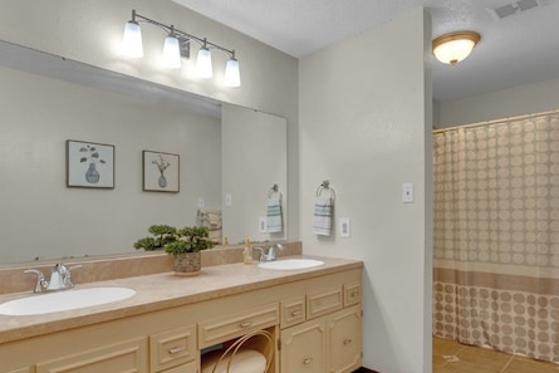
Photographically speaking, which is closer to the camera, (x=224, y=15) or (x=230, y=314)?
(x=230, y=314)

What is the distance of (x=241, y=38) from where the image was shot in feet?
8.28

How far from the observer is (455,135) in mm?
3200

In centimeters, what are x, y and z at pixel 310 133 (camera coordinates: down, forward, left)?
(-41, 281, -24)

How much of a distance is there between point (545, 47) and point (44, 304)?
3616 mm

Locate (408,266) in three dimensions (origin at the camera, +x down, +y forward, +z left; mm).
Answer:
(518, 2246, -825)

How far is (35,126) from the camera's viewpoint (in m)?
1.63

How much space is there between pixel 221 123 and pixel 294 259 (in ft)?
3.59

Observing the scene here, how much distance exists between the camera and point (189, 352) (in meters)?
1.45

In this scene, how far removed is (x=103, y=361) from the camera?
3.95 feet

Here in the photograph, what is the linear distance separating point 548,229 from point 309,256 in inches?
72.1

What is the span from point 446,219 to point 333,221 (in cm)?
126

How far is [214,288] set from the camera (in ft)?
5.15

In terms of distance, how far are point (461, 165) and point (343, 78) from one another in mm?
1365

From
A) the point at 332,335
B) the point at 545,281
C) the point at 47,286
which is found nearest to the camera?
the point at 47,286

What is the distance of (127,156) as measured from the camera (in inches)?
75.6

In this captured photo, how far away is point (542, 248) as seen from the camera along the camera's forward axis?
2.73 m

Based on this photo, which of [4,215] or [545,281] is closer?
[4,215]

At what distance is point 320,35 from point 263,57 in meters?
0.44

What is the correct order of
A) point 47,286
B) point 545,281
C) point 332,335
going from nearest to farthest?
point 47,286
point 332,335
point 545,281

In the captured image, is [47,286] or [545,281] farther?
[545,281]

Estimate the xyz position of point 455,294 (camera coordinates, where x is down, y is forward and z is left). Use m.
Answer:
(0.97, 3.12, -1.56)

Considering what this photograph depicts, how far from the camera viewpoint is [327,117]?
8.92ft
